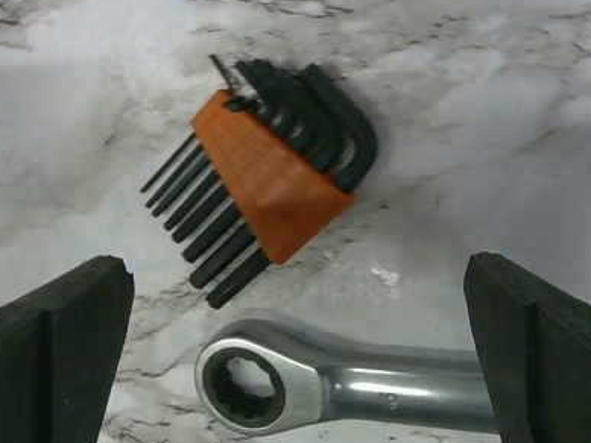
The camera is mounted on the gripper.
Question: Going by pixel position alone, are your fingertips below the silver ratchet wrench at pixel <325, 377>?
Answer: no

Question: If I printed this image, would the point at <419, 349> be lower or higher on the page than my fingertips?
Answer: lower

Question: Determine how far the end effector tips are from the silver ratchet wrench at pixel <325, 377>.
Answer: 5.0 cm

